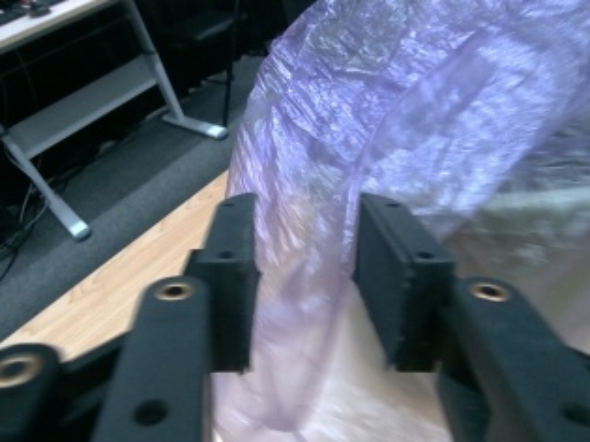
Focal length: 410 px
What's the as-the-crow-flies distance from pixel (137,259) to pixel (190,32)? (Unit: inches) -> 66.2 in
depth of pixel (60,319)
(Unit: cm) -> 39.5 cm
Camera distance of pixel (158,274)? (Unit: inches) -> 16.3 in
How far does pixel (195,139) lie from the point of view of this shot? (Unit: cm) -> 199.4 cm
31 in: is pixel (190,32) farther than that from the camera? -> Yes
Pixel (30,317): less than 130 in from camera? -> Yes
